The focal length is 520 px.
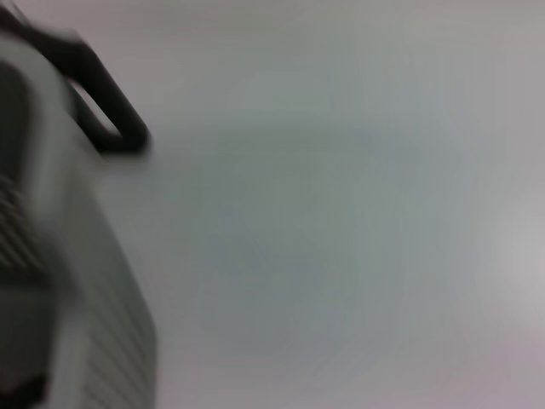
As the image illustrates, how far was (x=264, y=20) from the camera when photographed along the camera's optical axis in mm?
495

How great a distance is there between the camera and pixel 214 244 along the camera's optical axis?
0.372 meters

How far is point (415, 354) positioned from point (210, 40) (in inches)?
12.85

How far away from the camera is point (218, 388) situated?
320 mm

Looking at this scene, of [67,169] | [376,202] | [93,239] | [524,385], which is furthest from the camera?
[376,202]

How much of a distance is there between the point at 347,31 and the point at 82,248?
1.240 feet

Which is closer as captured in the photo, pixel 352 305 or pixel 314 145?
pixel 352 305

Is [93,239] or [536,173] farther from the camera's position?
[536,173]

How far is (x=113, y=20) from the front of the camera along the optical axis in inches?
19.74

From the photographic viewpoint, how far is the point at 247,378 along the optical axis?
322mm

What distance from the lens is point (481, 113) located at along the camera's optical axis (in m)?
0.430

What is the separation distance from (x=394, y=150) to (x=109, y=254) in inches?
10.18

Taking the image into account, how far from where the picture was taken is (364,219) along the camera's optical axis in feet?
1.248

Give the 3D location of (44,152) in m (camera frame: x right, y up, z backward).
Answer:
(-0.072, 0.018, -0.170)

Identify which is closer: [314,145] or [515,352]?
[515,352]

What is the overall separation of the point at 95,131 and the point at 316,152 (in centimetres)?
16.8

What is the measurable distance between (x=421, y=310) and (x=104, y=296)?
212mm

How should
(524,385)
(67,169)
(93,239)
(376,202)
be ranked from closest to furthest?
1. (67,169)
2. (93,239)
3. (524,385)
4. (376,202)

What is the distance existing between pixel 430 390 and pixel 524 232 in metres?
0.137

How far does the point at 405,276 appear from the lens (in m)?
0.356

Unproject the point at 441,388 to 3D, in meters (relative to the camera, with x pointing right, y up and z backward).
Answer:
(0.106, -0.110, -0.317)

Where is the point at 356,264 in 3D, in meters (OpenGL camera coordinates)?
(0.062, -0.040, -0.361)

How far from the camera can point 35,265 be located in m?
0.322
